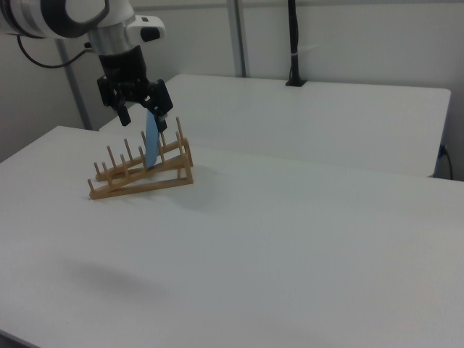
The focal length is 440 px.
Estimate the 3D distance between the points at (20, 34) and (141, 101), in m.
0.222
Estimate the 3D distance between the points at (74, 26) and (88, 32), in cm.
9.2
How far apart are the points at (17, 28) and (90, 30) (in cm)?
11.0
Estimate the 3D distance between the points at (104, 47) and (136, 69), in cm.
6.8
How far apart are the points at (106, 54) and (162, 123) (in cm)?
16.0
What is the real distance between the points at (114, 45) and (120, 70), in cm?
4.8
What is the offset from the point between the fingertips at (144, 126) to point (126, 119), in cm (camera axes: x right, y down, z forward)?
-3.9, -1.6, 1.3
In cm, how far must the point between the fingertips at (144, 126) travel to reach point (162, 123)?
6.0
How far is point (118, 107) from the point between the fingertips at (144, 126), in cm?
6.2
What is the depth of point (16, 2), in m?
0.639
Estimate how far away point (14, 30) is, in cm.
68.6
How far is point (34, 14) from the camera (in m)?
0.627
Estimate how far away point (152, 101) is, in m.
0.824
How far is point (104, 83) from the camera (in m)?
0.842
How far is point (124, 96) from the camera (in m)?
0.837
